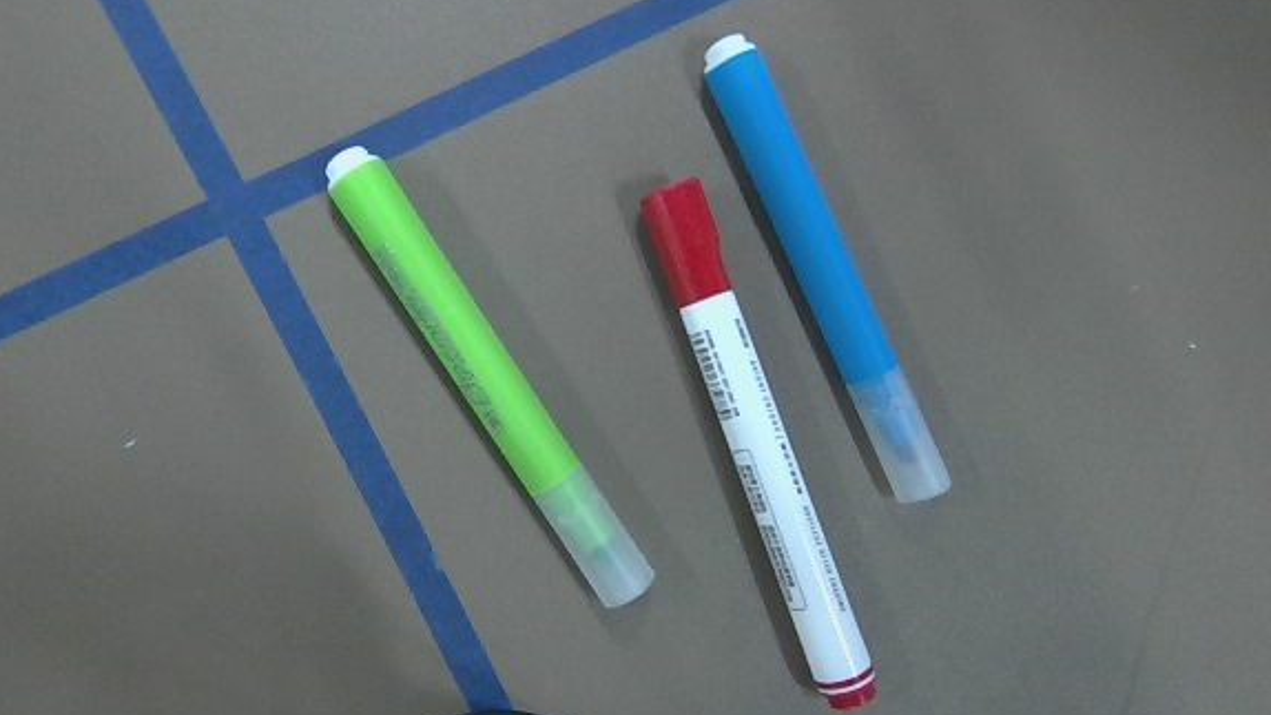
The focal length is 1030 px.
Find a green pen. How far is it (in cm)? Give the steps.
Location: (364, 187)
Edges: (341, 154), (634, 597)
Size in the image = sqrt((634 - 341)**2 + (597 - 154)**2) = 531 px
Real size ~ 13.3 cm
Depth = focal length * real size / size in the image = 1030 * 13.3 / 531 = 25.8 cm
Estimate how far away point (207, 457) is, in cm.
25.6
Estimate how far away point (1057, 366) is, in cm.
29.3
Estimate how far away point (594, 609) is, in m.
0.27
